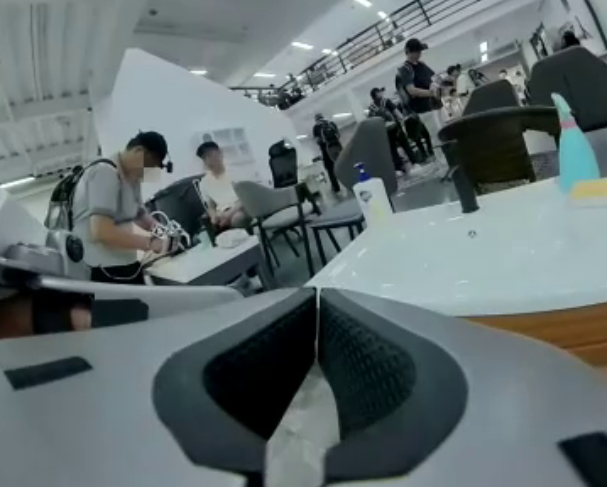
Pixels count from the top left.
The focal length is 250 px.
<question>distance camera the point at <295, 198></question>
<answer>Maybe 164 cm.</answer>
<question>Can you tell how far the point at <90, 232> is from the camera?</question>
<answer>Roughly 114 cm from the viewpoint.</answer>
<question>What depth does the camera see the point at <205, 129> at?</question>
<answer>The point at <205, 129> sits about 374 cm away.</answer>
<question>How far does the point at <459, 131> lie from the point of view of this shot?</question>
<answer>The point at <459, 131> sits about 70 cm away.</answer>
<question>the depth at the point at <503, 10>?</question>
<answer>Maybe 276 cm.</answer>
<question>For this photo, is the point at <110, 10> or the point at <92, 85> closer to the camera?</question>
<answer>The point at <110, 10> is in front.</answer>
